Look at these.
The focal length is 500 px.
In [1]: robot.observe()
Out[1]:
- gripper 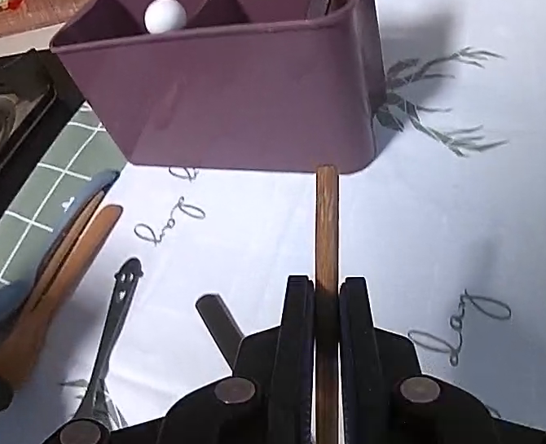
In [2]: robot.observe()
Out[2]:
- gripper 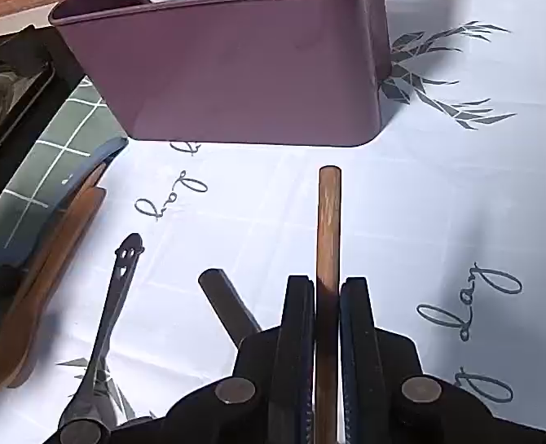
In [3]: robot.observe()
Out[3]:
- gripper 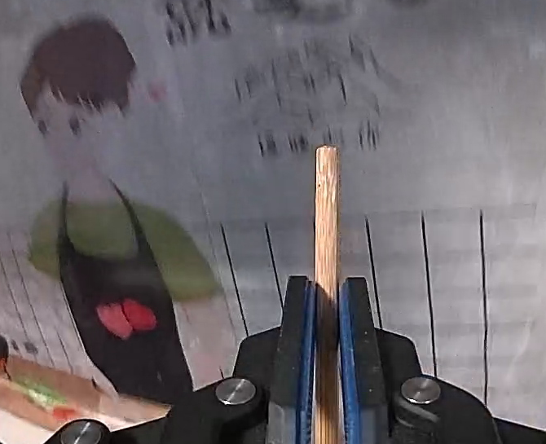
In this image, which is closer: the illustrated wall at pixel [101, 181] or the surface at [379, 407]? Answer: the surface at [379, 407]
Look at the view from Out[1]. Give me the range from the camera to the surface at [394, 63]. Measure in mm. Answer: approximately 343 millimetres
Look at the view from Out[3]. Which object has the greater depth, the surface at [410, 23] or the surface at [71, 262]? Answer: the surface at [71, 262]
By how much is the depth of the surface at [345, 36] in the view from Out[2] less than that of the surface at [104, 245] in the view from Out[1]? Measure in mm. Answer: 87 millimetres
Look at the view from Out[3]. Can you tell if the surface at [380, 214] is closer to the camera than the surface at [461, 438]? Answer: no
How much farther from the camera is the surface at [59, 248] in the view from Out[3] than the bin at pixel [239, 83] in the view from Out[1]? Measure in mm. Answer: 272 millimetres
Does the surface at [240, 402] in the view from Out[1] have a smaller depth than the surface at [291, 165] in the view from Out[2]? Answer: yes
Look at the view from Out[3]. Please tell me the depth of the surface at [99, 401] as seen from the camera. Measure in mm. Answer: approximately 588 millimetres
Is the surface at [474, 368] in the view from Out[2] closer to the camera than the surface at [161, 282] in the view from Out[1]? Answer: yes
